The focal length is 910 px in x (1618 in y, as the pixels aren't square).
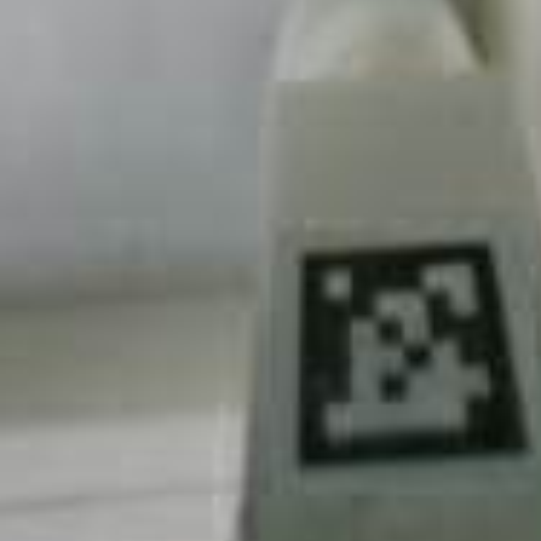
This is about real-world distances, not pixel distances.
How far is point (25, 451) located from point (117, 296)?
0.087 ft

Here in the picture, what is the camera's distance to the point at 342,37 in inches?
4.82

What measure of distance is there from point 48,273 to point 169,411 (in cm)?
3.3

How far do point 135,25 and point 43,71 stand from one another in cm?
1.5

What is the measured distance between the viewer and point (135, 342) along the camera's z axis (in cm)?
14.8

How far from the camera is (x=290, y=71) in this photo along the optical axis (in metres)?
0.132

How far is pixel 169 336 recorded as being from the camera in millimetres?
149

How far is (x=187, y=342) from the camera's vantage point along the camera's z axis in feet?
0.484

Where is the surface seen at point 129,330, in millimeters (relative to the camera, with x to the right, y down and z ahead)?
(-23, 5, 151)

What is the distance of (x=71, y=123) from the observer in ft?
0.497

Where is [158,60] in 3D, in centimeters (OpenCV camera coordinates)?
(-1.8, -1.9, 14.9)

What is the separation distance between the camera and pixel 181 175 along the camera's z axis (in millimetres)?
153

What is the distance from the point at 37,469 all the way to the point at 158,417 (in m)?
0.018

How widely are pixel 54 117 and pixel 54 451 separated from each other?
3.3 centimetres

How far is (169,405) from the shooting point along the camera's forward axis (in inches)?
5.39

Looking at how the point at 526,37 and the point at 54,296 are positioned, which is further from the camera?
the point at 54,296

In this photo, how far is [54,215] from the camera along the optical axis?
15.5 centimetres

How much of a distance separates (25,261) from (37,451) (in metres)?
0.027

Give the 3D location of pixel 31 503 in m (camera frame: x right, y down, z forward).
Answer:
(-0.034, 0.019, 0.137)
